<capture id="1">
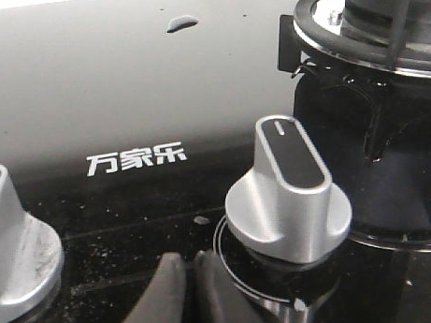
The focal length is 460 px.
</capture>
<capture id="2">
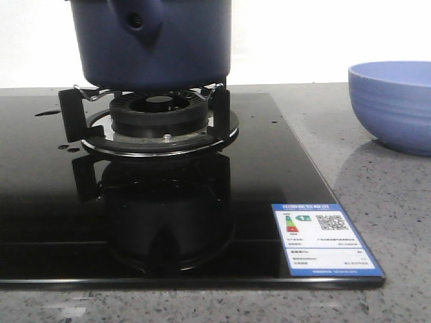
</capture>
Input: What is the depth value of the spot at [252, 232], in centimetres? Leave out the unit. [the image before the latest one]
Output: 15.4
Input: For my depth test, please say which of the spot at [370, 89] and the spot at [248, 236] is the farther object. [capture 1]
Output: spot at [370, 89]
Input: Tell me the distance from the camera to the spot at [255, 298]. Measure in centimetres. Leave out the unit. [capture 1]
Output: 15.6
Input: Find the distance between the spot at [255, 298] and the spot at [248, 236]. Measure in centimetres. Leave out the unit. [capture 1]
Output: 2.1
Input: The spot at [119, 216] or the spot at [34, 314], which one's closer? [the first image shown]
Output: spot at [34, 314]
